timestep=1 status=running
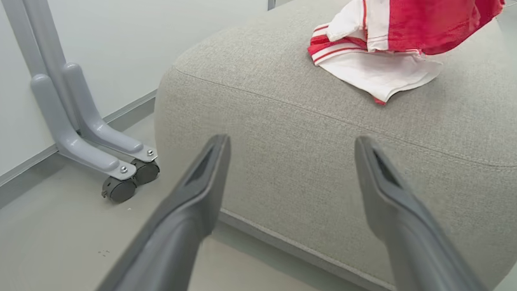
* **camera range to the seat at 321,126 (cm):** 37.0
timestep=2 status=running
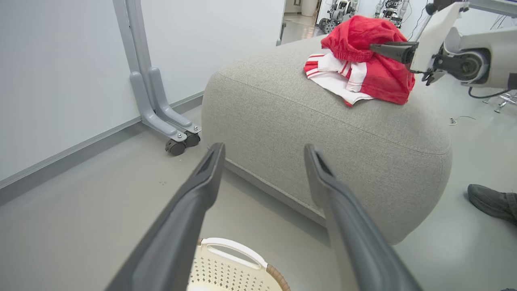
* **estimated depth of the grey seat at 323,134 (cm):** 36.2
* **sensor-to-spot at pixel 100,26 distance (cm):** 49.8
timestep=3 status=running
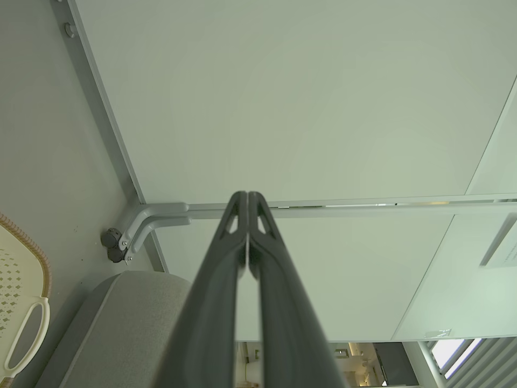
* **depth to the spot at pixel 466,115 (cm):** 77.0
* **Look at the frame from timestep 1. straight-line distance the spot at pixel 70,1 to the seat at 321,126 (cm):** 58.5
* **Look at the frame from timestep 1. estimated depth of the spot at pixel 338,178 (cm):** 36.9
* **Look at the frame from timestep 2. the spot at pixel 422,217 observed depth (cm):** 34.9
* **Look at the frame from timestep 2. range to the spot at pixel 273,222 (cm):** 53.7
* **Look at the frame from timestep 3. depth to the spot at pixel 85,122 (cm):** 73.6
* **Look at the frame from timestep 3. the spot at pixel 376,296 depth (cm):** 128.3
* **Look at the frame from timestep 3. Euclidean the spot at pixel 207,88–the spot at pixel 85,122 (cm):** 38.2
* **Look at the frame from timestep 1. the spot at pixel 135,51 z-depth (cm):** 81.5
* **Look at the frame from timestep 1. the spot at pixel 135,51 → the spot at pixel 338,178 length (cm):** 66.9
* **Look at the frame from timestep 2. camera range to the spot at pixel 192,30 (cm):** 74.2
